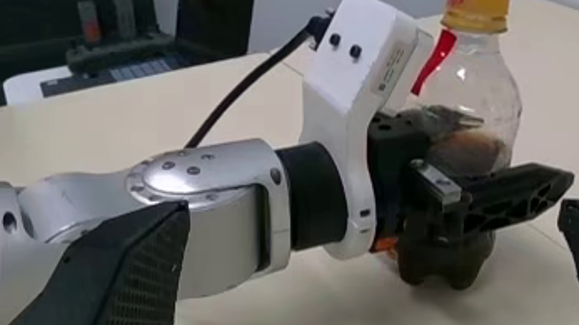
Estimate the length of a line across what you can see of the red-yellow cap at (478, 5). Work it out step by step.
Actual size ≈ 2.9 cm
Opposite edges: (446, 5), (508, 5)
Size in pixels = 508 − 446 = 62 px
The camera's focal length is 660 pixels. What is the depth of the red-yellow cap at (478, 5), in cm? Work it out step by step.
Distance from the camera = focal length × actual size ÷ size in pixels = 660 × 2.9 ÷ 62 = 30.9 cm
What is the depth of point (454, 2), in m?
0.318
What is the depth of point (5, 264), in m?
0.221
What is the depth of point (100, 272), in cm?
7.3
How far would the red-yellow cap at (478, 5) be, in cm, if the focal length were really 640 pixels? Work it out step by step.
Distance from the camera = focal length × actual size ÷ size in pixels = 640 × 2.9 ÷ 62 = 29.9 cm
